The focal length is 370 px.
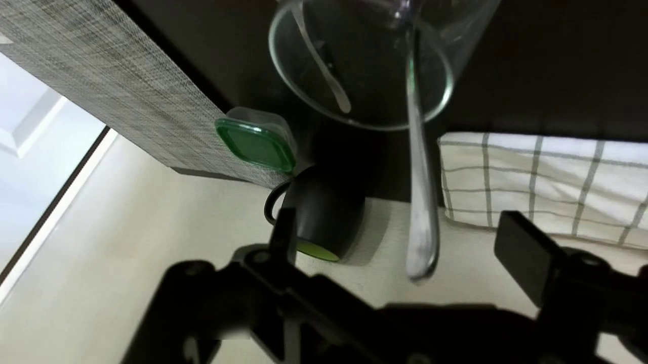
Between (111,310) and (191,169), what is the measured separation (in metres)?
0.29

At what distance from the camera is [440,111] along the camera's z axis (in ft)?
1.00

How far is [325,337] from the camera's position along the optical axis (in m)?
0.08

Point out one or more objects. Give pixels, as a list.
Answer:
- fork [419, 167]

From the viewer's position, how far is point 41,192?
1032 millimetres

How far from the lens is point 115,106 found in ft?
1.78

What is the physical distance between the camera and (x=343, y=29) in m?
0.26

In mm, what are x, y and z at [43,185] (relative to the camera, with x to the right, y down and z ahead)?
(-783, 5, 1031)

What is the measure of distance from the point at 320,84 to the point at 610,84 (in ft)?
0.69

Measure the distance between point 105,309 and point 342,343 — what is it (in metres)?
0.76

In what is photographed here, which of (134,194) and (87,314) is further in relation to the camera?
(134,194)

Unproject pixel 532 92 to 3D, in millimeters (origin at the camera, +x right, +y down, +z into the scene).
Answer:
(142, -63, 256)

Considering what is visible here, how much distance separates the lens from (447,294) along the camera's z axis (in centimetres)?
44.1

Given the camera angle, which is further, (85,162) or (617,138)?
(85,162)

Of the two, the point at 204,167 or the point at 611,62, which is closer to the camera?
the point at 611,62

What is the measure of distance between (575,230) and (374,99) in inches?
9.66

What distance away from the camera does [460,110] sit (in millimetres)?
298

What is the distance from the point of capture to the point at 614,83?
22.6 centimetres
